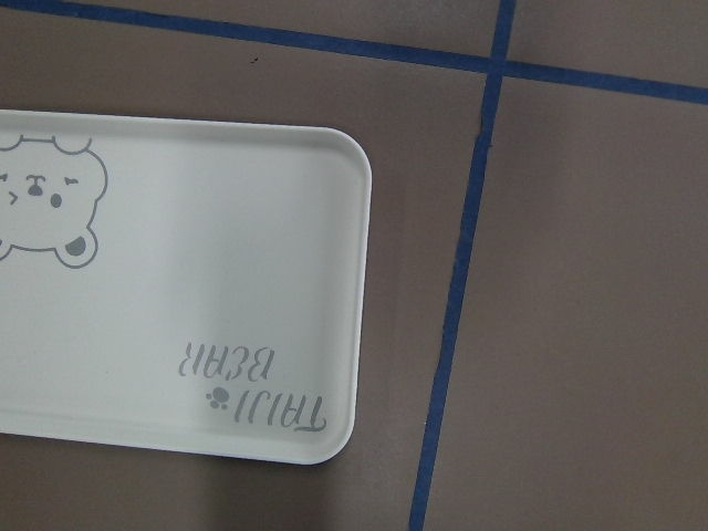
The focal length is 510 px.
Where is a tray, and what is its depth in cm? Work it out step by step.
Location: (183, 257)
Edge pixels: (168, 449), (187, 121)
Size in the image = √((187 - 168)² + (449 - 121)²) = 329 px
Physical size ≈ 22.4 cm
Depth = focal length · physical size / size in the image = 510 · 22.4 / 329 = 34.7 cm
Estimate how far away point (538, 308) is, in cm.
33.8
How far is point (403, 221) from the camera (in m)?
0.341
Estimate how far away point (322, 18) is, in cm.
33.9
